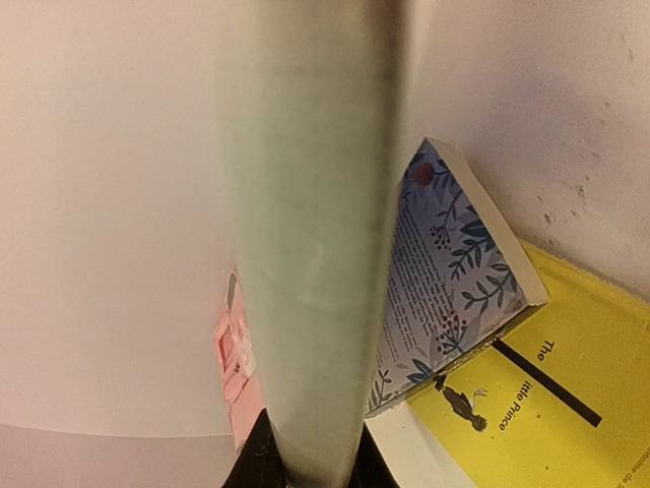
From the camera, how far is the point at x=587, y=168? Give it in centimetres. approx. 14.4 centimetres
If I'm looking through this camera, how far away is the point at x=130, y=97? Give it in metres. approx. 0.443 metres
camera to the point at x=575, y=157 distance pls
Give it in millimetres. approx. 150 millimetres
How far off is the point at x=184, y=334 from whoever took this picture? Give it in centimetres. approx. 70.7 centimetres
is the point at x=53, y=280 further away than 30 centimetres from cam yes
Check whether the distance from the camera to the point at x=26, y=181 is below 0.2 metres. no
